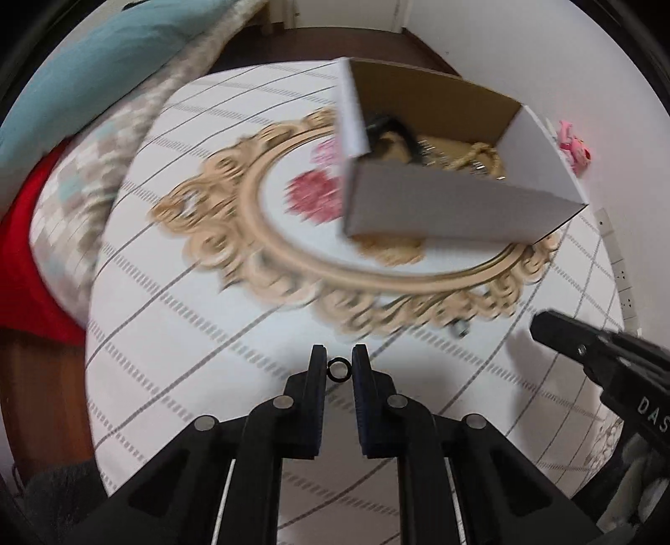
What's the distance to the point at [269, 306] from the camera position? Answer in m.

0.147 metres

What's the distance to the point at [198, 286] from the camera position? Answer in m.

0.147 metres

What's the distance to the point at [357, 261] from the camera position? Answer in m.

0.159 metres

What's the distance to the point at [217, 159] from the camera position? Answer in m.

0.179 metres

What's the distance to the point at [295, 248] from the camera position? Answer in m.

0.159 metres

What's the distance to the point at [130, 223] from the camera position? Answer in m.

0.156 metres

